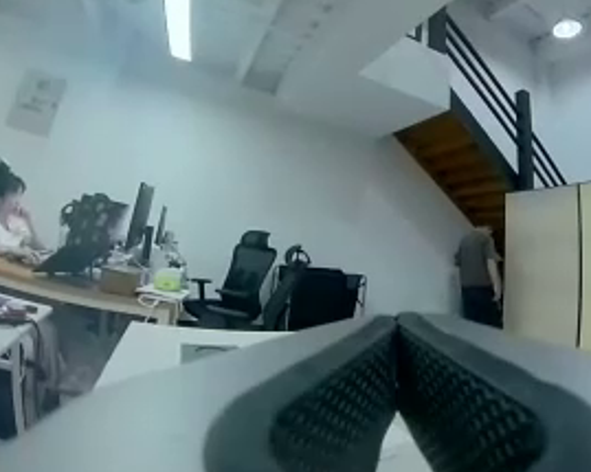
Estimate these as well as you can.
- 3D distance between the spot at (251, 62) and the spot at (589, 334): 5.0 metres
- the spot at (216, 200) depth: 4.5 metres
- range the spot at (216, 200) to the spot at (247, 293): 1.5 metres
- more distant: the spot at (589, 334) or the spot at (565, 137): The spot at (565, 137)
- the spot at (565, 137) to the spot at (581, 251) straight line: 5.2 metres
